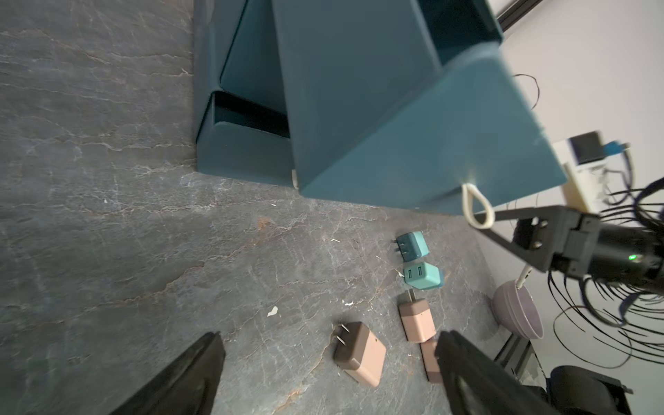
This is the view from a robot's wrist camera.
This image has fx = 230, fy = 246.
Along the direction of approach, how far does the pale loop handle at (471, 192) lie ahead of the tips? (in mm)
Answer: 49 mm
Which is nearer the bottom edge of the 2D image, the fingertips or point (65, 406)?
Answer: Point (65, 406)
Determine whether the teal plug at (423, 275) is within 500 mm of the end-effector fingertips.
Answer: Yes
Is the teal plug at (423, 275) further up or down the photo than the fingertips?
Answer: Up
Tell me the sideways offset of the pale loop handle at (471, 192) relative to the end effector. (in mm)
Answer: Right by 74 mm
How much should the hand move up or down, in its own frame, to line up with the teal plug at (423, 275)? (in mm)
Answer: Down by 147 mm
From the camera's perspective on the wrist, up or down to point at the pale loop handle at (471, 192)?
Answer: Up
